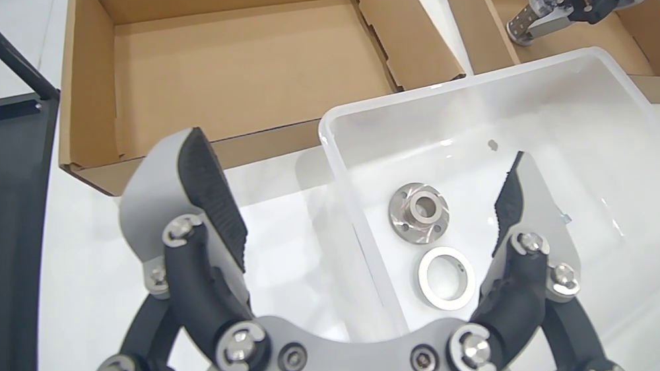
- Measure the flanged metal hub at pixel [419, 212] to the white table at pixel [295, 198], straight line.
(A) 3.3 cm
(B) 22.0 cm
(C) 6.2 cm
(D) 11.7 cm
- D
- Set the gripper width for the flanged metal hub at pixel [419, 212]: how wide is it?
(A) 1.4 cm
(B) 0.7 cm
(C) 2.8 cm
(D) 5.5 cm
- D
- Let me know the depth of the flanged metal hub at pixel [419, 212].
(A) 16.4 cm
(B) 29.6 cm
- B
